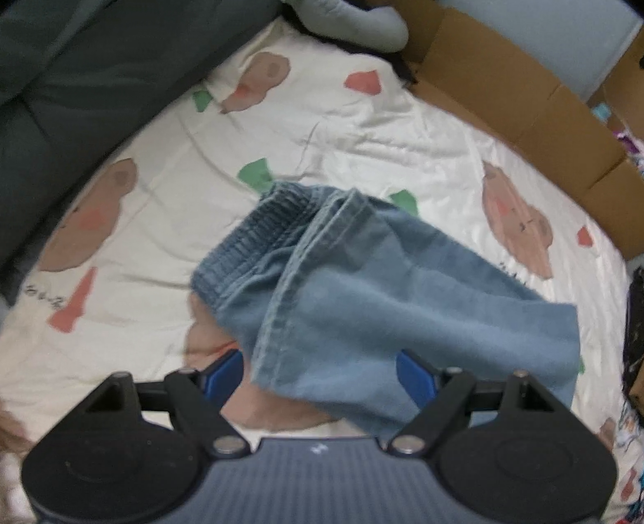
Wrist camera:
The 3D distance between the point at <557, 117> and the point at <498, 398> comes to 0.718 m.
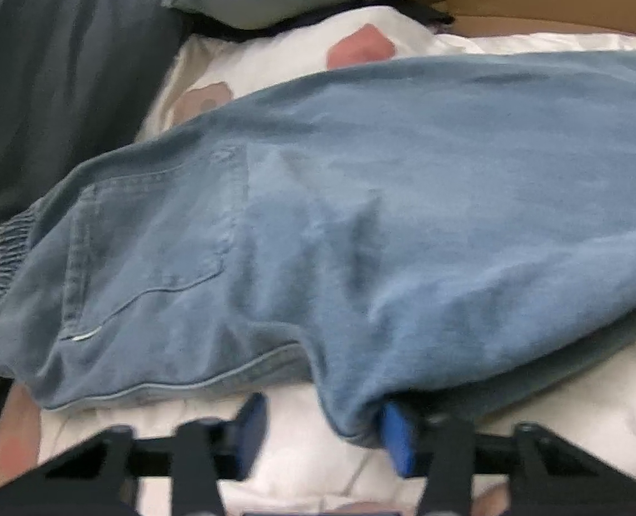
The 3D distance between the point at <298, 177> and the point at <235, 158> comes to 0.077 m.
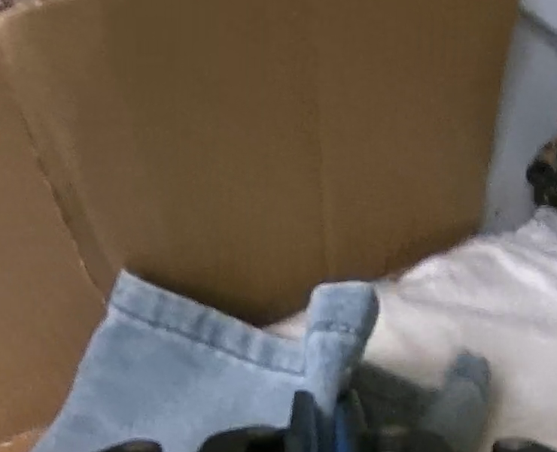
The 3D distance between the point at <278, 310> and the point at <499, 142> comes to 0.177 m.
